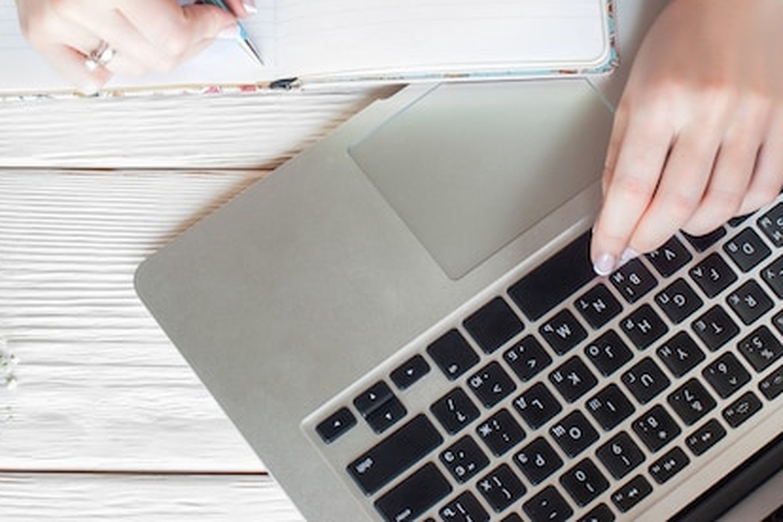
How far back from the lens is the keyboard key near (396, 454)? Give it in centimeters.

71.4 cm

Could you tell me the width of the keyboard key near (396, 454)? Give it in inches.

1.6 in

